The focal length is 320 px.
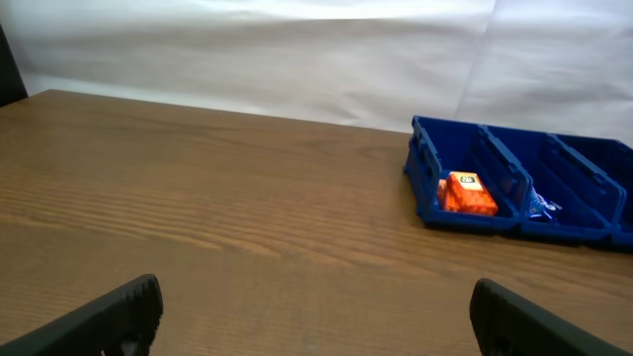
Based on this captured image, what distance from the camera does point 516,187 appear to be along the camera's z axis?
0.35 metres

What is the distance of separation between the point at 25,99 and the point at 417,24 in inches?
27.65

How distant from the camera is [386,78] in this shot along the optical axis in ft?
1.80

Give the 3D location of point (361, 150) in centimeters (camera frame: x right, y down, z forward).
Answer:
(8.7, -4.7, 53.5)

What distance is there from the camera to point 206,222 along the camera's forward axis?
1.163 ft

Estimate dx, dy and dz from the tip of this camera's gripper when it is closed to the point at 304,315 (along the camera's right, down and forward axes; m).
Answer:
(-0.005, 0.080, 0.173)

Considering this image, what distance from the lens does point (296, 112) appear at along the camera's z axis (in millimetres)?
604

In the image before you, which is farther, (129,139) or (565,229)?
(129,139)

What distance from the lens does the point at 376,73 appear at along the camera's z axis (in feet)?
1.79

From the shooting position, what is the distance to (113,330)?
0.263 ft

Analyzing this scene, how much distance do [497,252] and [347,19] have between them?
397 millimetres

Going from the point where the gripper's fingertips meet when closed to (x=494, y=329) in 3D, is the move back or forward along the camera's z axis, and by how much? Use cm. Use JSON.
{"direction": "back", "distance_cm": 1.8}

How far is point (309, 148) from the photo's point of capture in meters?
0.52

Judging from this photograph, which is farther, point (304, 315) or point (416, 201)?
point (416, 201)

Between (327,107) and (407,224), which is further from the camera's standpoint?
(327,107)

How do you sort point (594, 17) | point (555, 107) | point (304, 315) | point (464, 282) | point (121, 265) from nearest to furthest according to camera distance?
point (304, 315) < point (121, 265) < point (464, 282) < point (594, 17) < point (555, 107)

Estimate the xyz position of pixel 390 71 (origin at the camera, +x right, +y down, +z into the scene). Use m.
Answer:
(0.137, -0.182, 0.541)

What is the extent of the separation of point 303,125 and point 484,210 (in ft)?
1.14

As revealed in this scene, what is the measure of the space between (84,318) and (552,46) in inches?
25.61

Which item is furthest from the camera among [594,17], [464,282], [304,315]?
[594,17]

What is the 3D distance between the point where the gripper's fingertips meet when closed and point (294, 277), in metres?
0.21

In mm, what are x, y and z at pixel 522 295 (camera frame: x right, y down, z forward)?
(206, 112, 307)

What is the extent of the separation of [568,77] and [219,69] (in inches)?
23.17

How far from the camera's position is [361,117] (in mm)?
594

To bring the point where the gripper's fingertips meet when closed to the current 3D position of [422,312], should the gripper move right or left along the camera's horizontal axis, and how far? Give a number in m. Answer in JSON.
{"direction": "right", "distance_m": 0.100}

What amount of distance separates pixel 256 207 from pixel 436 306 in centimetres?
21.8

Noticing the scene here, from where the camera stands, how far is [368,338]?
25.7 cm
